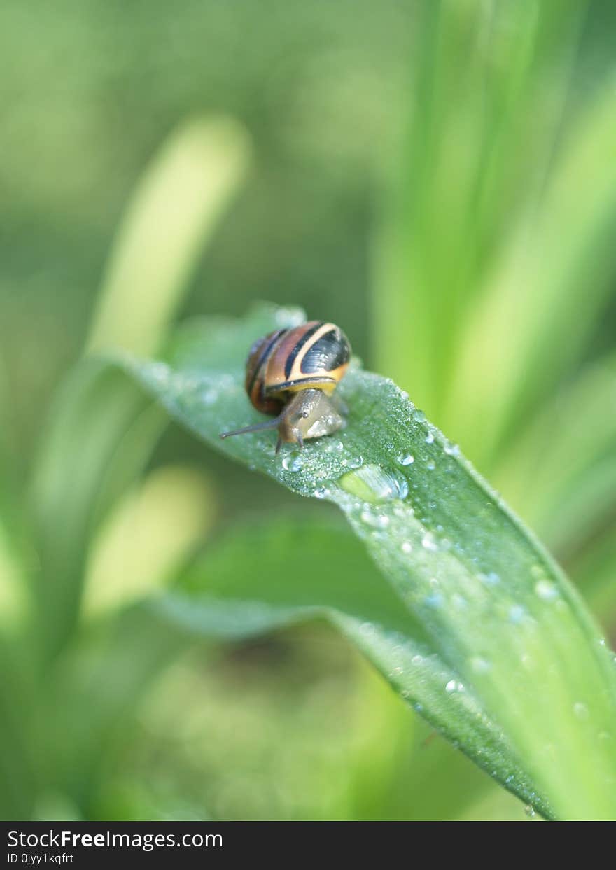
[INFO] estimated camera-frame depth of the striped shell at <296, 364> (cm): 19.1
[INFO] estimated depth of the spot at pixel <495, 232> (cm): 23.6
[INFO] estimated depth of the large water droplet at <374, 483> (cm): 16.4
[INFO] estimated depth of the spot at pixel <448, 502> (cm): 15.6
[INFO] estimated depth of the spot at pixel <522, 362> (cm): 24.3
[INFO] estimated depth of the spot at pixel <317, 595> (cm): 19.9
